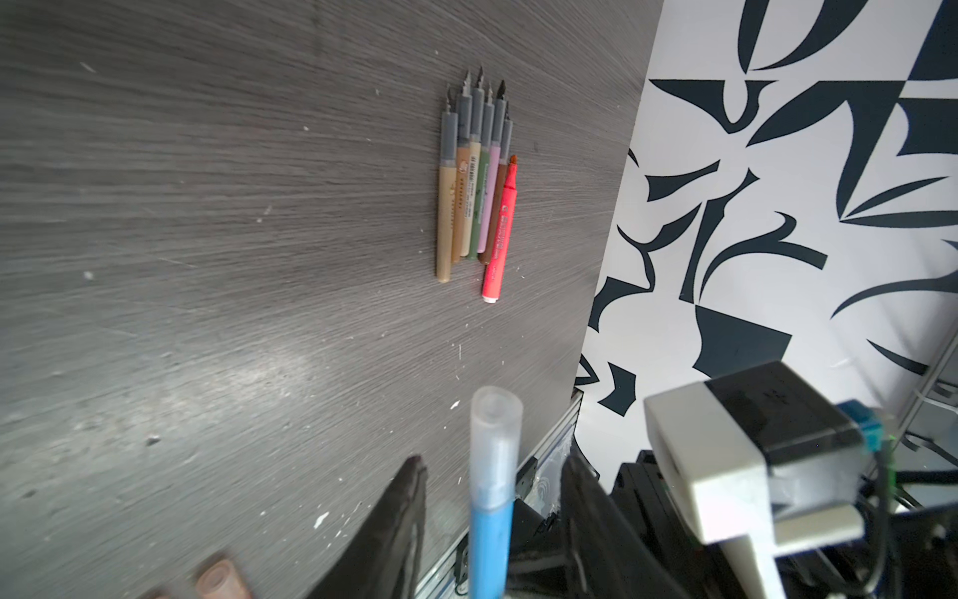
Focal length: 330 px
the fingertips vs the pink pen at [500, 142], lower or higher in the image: Lower
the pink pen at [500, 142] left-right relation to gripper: Right
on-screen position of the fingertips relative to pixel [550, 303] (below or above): Below
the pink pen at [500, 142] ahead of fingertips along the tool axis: 219 millimeters
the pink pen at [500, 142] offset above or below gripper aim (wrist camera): Up by 65 millimeters
